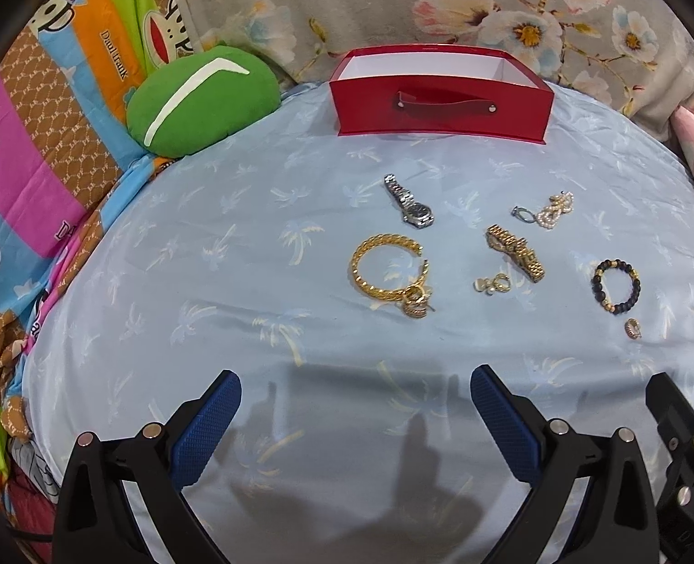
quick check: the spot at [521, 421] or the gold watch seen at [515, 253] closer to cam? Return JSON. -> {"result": "spot at [521, 421]"}
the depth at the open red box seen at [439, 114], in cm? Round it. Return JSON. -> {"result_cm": 32}
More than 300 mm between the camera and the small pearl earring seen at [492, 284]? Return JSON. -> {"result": false}
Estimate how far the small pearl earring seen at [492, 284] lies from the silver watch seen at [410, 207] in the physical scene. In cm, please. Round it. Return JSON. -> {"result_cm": 10}
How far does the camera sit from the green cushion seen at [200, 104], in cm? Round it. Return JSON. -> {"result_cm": 44}
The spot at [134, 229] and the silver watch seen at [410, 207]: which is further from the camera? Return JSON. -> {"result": "spot at [134, 229]"}
